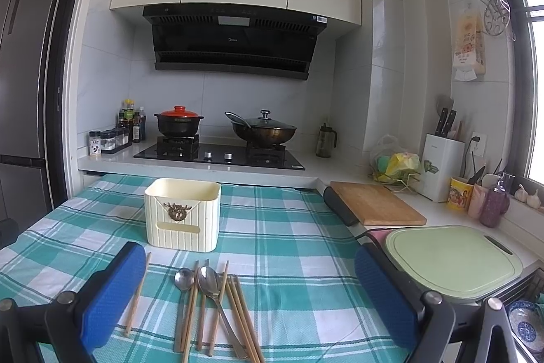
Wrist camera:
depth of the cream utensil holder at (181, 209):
19.7 inches
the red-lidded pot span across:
7.9 inches
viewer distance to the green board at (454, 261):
14.7 inches
